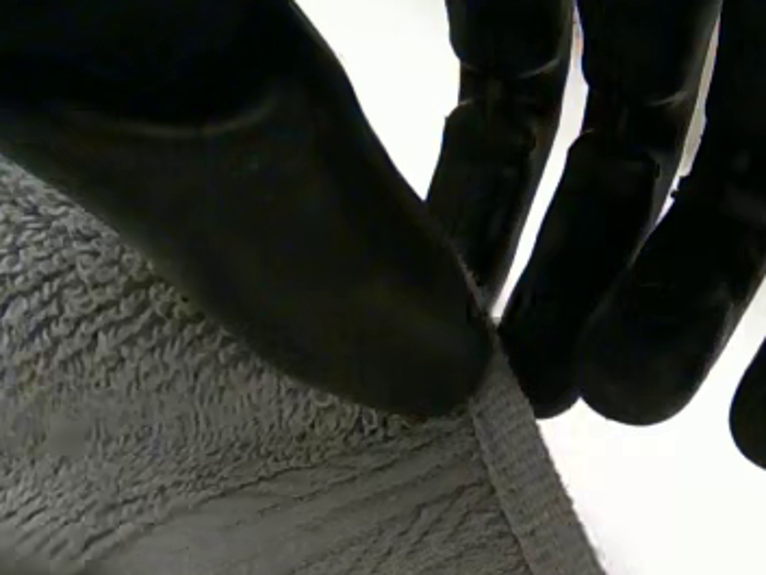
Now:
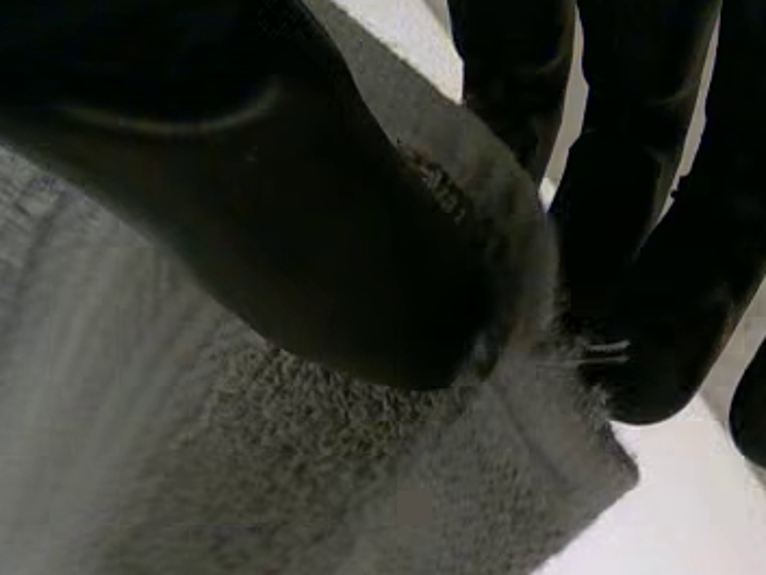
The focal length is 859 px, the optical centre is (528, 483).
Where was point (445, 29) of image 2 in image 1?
hidden
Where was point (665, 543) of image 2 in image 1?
out of view
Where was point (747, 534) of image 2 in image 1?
out of view
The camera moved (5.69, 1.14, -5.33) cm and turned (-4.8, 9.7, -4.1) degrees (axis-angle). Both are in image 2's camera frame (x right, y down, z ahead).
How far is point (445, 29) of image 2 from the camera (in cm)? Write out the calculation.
In image 1: hidden, so can't triangulate
Estimated depth ≈ 73.6 cm
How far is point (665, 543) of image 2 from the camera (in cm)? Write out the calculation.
In image 1: out of view, so can't triangulate
Estimated depth ≈ 51.5 cm
